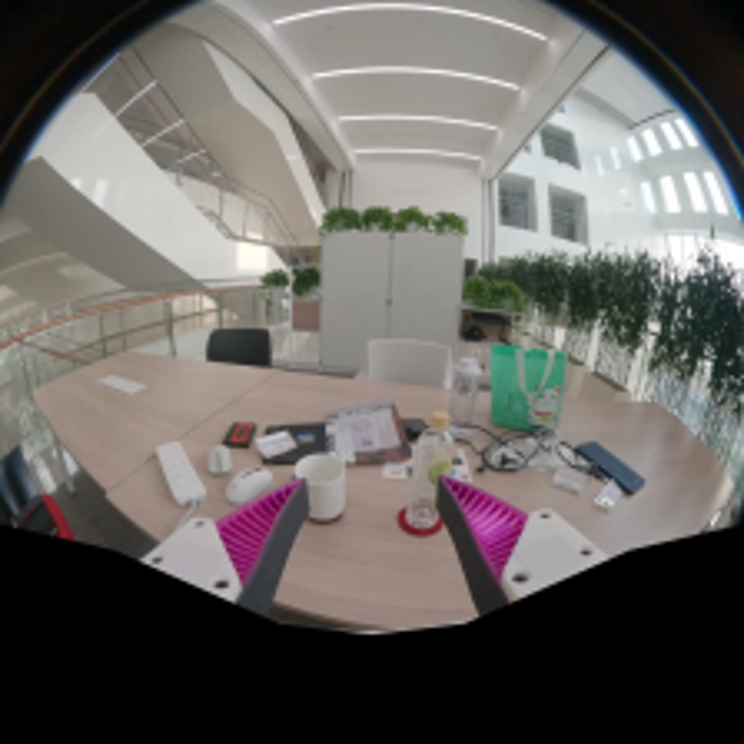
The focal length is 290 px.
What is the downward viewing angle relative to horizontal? 18°
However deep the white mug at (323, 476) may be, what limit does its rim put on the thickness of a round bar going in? 7.6 cm
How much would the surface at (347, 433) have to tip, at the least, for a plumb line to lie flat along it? 81°
